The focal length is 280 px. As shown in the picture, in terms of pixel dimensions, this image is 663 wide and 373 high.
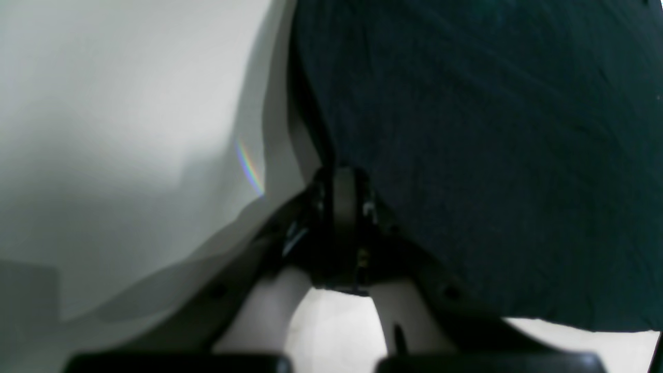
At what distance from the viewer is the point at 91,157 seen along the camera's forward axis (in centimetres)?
9.3

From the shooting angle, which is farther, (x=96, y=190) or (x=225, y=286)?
(x=96, y=190)

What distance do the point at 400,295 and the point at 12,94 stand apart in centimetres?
13.4

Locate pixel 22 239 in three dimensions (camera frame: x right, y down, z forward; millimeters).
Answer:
(-97, 15, 84)

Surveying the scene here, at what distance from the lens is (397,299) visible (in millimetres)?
75

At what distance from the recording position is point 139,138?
0.098 m

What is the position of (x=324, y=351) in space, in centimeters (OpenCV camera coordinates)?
(-0.5, 6.6, 11.4)

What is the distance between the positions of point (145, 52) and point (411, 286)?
0.387 feet

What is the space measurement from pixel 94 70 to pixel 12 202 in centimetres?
4.9

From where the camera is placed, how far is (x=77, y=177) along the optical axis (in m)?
0.091

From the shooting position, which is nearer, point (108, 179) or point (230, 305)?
point (230, 305)

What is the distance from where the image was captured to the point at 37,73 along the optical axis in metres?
0.090

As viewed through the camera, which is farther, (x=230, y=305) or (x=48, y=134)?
(x=48, y=134)

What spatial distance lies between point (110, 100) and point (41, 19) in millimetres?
33

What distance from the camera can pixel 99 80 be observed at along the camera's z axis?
0.096 metres

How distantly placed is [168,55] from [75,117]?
3.7cm

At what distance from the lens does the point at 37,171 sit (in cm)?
8.7

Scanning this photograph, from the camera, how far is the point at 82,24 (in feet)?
0.312

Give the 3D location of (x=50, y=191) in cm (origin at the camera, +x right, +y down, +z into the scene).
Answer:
(-9.1, 0.1, 8.8)

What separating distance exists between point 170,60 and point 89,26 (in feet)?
0.088

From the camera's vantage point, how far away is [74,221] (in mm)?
90
